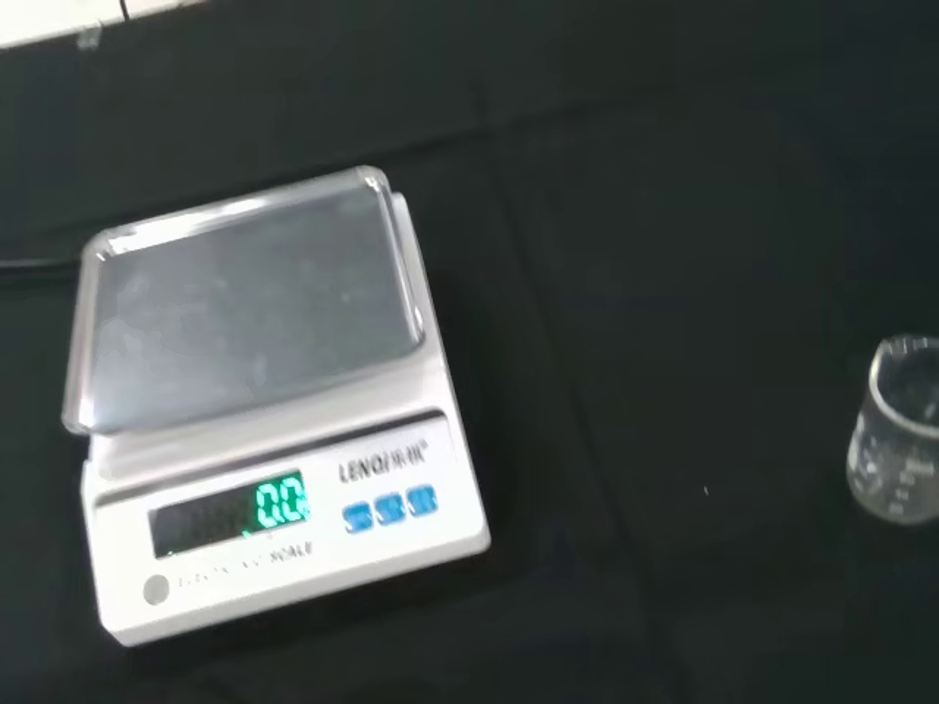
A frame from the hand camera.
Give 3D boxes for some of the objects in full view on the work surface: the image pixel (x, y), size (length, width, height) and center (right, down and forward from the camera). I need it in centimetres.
- white digital scale: [260, 387]; [24.1, 18.9, 7.2]; [-10.8, 1.8, 49.4] cm

